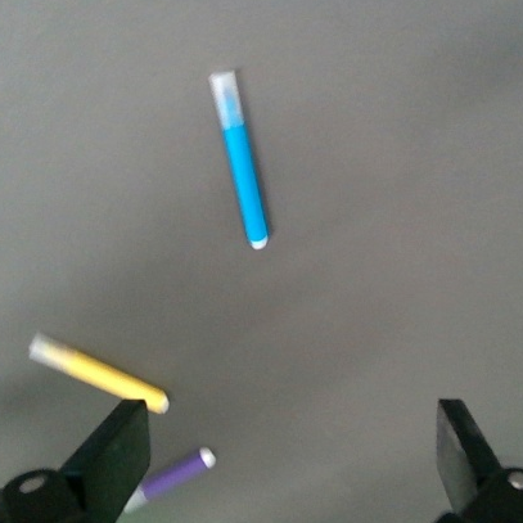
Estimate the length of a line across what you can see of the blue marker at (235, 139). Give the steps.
Physical size ~ 13.5 cm
Edge pixels: (221, 72), (258, 248)
Size in pixels = sqrt((258 - 221)**2 + (248 - 72)**2) = 180 px
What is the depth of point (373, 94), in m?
0.339
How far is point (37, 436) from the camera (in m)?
0.503
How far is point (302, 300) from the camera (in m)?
0.433
